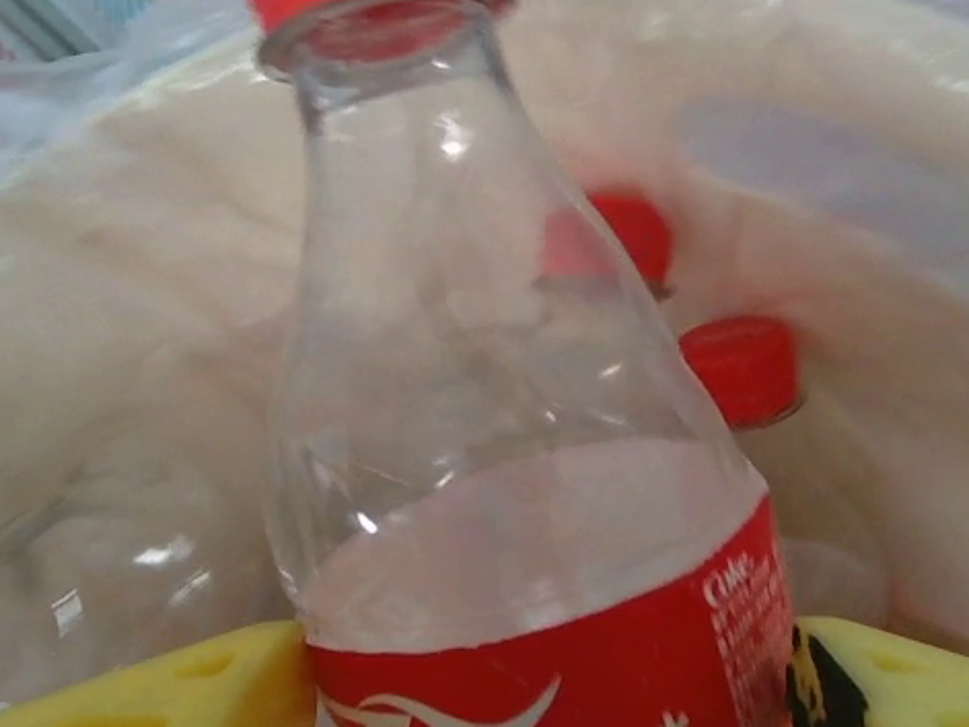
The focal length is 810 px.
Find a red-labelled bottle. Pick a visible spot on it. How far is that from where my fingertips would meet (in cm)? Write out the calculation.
Where the fingertips would meet: pixel (548, 664), depth: about 9.3 cm
Red-labelled bottle: pixel (507, 458), depth: about 8.3 cm
Ahead = object depth - fingertip depth = 8.3 - 9.3 = -1.0 cm
Right of the fingertips: about -0.4 cm
Down from the fingertips: about -2.5 cm
Distance = sqrt(ahead^2 + right^2 + down^2) = sqrt((-1.0)^2 + (-0.4)^2 + (-2.5)^2) = 2.7 cm
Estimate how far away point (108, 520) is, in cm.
16.8
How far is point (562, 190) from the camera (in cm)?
9.6
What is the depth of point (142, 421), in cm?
18.0
